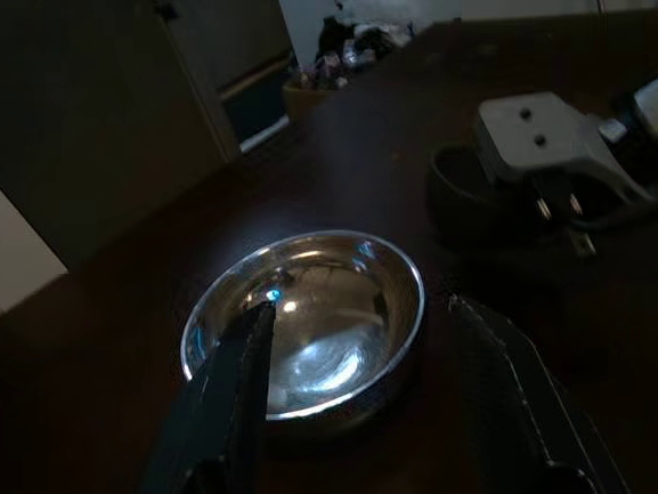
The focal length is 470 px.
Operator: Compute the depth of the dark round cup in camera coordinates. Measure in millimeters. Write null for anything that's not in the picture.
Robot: 309 mm
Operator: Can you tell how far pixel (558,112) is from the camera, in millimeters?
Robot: 259 mm
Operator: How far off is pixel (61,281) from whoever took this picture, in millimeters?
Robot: 530 mm
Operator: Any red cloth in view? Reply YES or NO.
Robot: NO
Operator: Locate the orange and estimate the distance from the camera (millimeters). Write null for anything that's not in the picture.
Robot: null
